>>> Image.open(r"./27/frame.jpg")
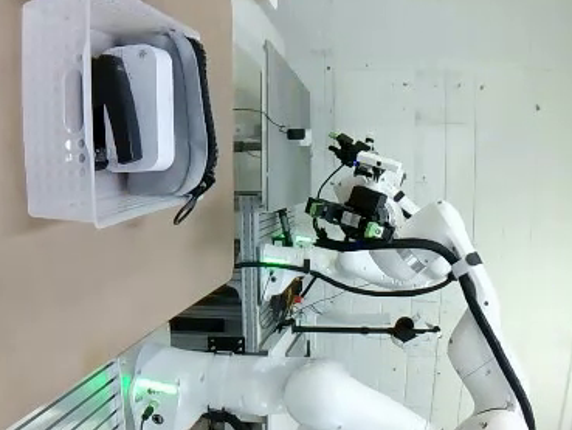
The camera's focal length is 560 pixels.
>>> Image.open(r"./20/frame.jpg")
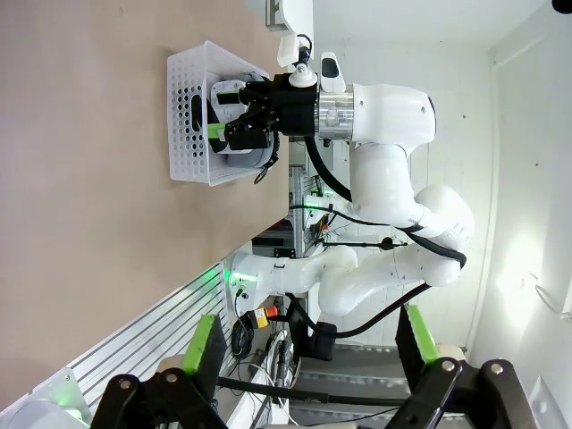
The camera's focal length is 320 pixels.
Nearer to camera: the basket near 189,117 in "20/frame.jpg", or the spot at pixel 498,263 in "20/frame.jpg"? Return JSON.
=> {"value": "basket near 189,117 in \"20/frame.jpg\""}
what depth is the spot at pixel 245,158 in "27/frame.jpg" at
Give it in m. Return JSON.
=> {"value_m": 1.98}
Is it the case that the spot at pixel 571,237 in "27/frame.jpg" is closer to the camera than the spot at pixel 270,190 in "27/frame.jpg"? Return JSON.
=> {"value": false}
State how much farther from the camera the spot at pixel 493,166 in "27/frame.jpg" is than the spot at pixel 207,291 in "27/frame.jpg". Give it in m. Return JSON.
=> {"value_m": 2.36}
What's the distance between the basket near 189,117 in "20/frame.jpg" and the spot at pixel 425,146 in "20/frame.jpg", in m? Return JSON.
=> {"value_m": 3.20}
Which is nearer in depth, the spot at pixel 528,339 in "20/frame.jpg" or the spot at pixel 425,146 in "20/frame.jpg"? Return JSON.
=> {"value": "spot at pixel 528,339 in \"20/frame.jpg\""}
